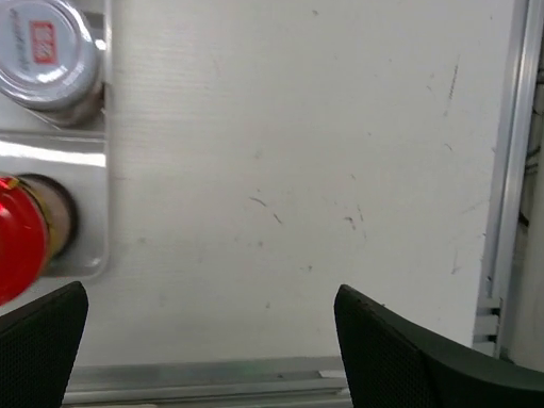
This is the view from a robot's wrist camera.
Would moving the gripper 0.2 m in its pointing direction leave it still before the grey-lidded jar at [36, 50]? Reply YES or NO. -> NO
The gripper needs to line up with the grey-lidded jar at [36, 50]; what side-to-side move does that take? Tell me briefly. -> Taken left-right from the claw, the grey-lidded jar at [36, 50] is located 3.7 in left.
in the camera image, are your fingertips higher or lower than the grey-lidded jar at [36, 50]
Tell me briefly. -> The fingertips are lower in the camera image.
